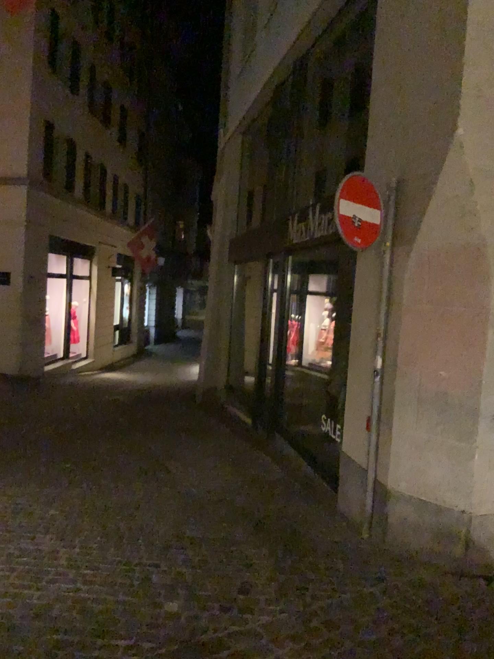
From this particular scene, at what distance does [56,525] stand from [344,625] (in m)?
2.15

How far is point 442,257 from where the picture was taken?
3.68 meters

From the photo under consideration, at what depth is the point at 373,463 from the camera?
13.9ft

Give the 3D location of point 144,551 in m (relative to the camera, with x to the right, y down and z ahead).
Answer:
(-0.67, 1.50, 3.61)

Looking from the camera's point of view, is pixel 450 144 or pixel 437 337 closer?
pixel 450 144

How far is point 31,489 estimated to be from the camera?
4.62m

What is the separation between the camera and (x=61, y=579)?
3150mm

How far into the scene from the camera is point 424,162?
372 centimetres

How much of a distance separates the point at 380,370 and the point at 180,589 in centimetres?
208

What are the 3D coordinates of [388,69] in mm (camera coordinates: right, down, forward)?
(1133, -2009, 4371)

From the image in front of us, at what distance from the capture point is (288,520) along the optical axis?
439 cm

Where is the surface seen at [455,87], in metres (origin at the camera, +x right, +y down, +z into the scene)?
(1.31, -1.47, 3.44)

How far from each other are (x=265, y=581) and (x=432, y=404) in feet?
5.26

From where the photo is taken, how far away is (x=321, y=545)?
3873 millimetres

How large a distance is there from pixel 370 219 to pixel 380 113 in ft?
3.57

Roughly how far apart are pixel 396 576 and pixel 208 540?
1275 mm

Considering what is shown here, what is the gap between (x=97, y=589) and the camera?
3.05 meters

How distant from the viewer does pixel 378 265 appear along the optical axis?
436 cm

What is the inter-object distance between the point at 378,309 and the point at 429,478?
1.30 meters
